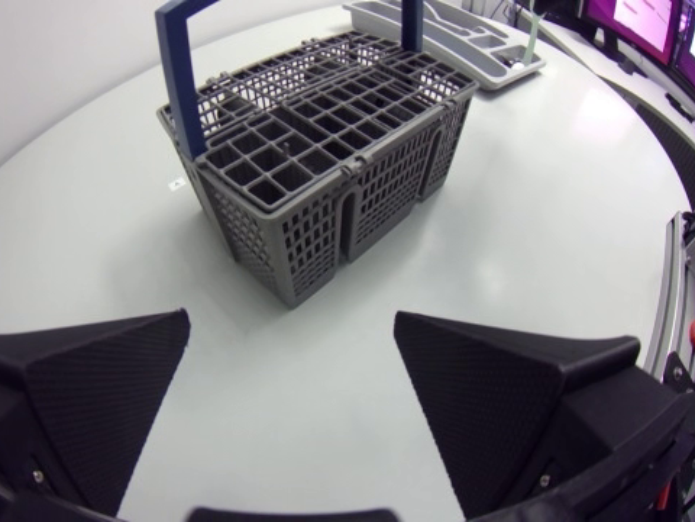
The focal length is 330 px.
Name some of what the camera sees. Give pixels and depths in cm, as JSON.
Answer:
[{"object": "smooth blue plastic handle", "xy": [178, 65], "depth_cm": 12.0}, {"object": "basket", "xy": [327, 160], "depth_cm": 16.9}]

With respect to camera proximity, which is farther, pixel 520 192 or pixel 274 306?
pixel 520 192

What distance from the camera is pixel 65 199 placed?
0.29 m

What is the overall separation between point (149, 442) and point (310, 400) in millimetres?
126

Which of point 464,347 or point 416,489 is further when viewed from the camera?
point 416,489

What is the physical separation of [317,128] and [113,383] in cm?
16.7

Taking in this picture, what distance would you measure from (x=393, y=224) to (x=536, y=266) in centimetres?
15.2

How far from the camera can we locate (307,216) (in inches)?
6.84

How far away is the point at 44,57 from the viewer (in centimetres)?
29.2

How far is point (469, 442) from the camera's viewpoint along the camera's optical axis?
7.5 centimetres

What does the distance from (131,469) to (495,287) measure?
283 millimetres

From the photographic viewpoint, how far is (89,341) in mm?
53

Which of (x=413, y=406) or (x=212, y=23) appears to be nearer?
(x=413, y=406)

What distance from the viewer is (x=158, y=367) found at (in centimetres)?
8.4

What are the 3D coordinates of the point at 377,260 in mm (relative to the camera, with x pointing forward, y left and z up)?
(277, -25, 0)

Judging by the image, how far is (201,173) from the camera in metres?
0.16

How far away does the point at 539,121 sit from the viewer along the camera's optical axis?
422mm

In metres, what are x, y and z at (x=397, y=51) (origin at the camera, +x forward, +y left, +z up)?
(0.247, -0.052, 0.182)
